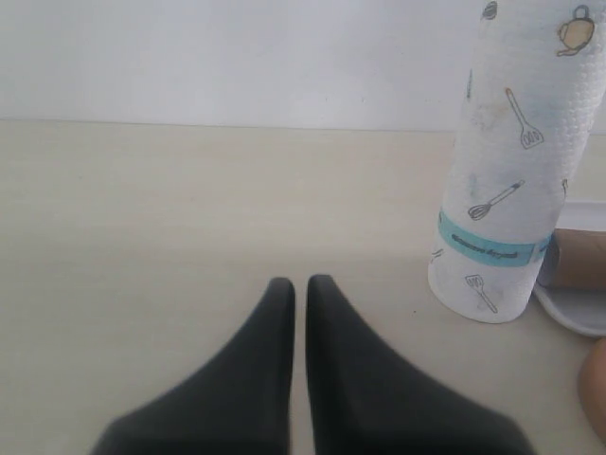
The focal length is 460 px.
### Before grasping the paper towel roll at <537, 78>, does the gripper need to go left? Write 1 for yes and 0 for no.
0

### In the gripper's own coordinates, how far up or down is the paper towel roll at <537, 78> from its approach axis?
up by 4.6 cm

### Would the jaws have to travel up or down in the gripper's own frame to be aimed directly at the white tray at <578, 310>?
down

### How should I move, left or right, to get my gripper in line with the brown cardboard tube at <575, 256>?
right

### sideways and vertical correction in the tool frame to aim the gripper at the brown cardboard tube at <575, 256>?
right by 21.7 cm, then down by 9.7 cm

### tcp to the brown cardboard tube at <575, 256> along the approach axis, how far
approx. 23.7 cm

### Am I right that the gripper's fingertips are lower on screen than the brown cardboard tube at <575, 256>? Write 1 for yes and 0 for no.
1

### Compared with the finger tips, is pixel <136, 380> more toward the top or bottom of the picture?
bottom

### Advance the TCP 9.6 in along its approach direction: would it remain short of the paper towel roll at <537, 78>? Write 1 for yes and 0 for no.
0

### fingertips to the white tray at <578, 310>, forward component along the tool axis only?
approx. 22.7 cm

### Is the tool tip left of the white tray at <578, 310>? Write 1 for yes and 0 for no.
1

